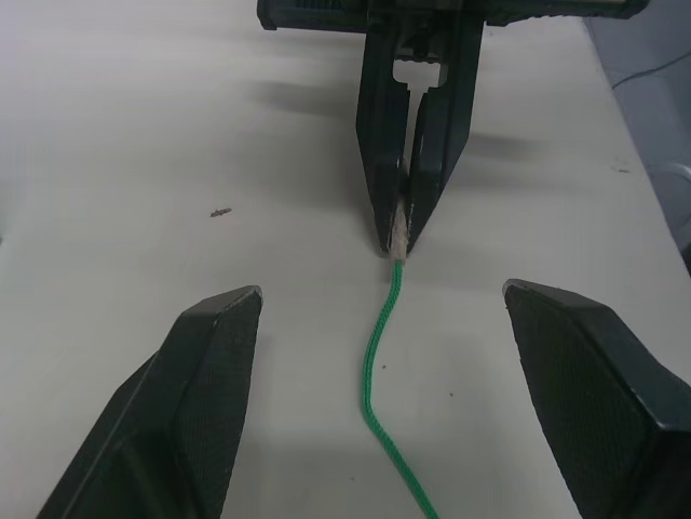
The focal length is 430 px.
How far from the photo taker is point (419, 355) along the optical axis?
0.121 m

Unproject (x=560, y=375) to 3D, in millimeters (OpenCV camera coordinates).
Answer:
(38, 21, 75)

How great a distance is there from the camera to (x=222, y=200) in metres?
0.147

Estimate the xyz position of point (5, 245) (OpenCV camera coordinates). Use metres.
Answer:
(-0.112, -0.004, 0.138)

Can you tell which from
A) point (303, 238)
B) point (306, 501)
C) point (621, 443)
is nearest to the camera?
point (621, 443)

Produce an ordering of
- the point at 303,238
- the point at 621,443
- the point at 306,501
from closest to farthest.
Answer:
1. the point at 621,443
2. the point at 306,501
3. the point at 303,238

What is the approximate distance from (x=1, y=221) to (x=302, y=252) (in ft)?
0.343

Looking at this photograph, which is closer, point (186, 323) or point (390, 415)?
point (186, 323)

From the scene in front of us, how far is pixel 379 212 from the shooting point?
0.131m

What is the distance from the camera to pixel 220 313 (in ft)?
0.245

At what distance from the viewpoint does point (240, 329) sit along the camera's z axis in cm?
8.4

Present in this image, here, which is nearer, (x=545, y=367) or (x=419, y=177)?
(x=545, y=367)

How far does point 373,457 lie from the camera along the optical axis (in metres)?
0.106

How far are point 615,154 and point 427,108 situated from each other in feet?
0.294

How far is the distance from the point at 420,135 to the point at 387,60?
0.085ft

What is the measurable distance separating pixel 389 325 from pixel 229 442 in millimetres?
62

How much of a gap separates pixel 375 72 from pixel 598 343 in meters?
0.098

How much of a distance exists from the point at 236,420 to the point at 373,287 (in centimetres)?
6.3

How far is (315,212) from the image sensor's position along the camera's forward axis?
14.5 centimetres

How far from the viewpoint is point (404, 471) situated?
4.13 inches

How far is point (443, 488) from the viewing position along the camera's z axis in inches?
4.03

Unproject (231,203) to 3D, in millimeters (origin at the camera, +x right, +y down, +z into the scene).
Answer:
(-39, -19, 146)

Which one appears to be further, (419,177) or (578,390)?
(419,177)
